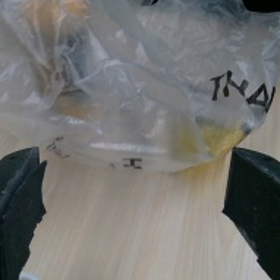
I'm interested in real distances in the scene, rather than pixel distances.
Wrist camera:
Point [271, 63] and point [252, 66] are 0.6 inches apart.
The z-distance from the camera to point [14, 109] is 8.9 inches.
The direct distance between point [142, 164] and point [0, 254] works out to 7.1 inches.
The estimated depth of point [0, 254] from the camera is 2.7 inches.
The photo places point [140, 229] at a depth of 10.5 inches.
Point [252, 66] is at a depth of 11.9 inches.
